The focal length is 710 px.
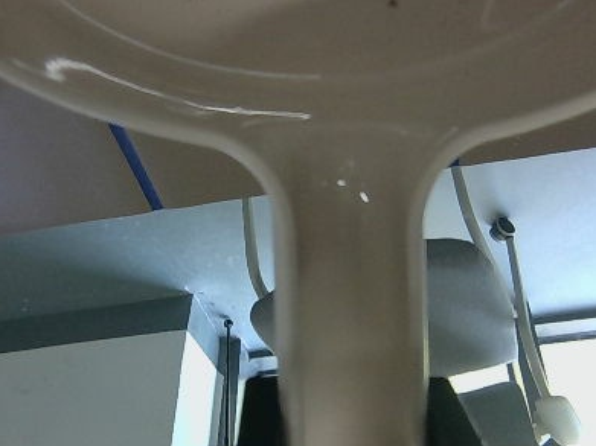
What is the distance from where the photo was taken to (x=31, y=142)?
0.536m

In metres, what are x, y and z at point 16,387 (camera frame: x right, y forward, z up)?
(-0.787, 1.984, -0.460)

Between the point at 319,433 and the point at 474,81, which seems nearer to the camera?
the point at 319,433

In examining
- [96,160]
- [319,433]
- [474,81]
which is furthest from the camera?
[96,160]

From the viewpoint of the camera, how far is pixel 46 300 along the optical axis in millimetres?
2077

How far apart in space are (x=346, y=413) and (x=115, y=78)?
8.8cm

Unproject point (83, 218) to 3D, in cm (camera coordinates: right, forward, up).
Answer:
(-18.0, 59.7, 0.4)

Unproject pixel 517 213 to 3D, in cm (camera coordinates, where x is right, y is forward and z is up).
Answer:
(57.5, 186.9, 2.4)

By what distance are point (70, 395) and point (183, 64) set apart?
1.926m

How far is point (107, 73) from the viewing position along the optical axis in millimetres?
160

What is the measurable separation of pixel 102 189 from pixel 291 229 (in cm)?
46.0

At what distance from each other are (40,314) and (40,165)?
5.608 ft

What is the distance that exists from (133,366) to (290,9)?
190.3 cm

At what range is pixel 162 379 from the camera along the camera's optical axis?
193.1 centimetres

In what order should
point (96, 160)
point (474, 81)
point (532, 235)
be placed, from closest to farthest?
point (474, 81), point (96, 160), point (532, 235)

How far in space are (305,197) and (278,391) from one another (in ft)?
0.127

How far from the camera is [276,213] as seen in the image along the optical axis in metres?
0.142

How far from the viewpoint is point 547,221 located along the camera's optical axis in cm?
189.6

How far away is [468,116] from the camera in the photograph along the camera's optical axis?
0.151 metres

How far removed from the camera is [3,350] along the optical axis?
2080 millimetres

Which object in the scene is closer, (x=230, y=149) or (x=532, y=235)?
(x=230, y=149)

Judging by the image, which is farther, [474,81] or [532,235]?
[532,235]

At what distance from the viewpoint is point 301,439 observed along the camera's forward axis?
0.134 metres
